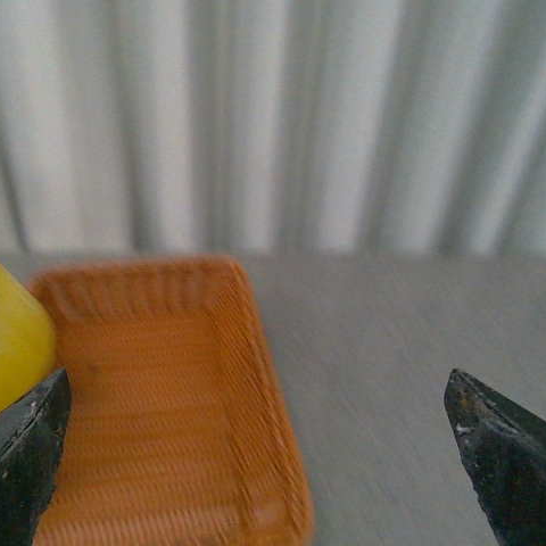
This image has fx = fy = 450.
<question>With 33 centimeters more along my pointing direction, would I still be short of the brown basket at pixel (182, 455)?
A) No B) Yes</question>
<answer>A</answer>
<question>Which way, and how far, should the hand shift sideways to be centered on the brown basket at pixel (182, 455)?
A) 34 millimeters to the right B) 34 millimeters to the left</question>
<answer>B</answer>
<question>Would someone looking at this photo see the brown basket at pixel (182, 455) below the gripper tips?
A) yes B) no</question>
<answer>A</answer>
